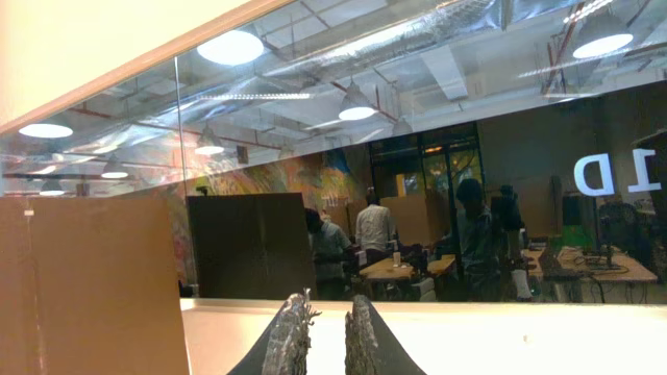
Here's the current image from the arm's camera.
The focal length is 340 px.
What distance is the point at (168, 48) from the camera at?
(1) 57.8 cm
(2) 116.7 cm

2

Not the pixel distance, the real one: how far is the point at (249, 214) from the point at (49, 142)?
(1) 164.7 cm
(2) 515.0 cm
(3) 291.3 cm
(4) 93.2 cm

1

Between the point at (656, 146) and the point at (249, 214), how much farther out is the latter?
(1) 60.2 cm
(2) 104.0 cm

1

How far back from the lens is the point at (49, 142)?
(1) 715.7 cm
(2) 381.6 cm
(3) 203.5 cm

3

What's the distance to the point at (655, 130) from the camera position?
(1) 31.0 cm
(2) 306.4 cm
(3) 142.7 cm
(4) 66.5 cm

4

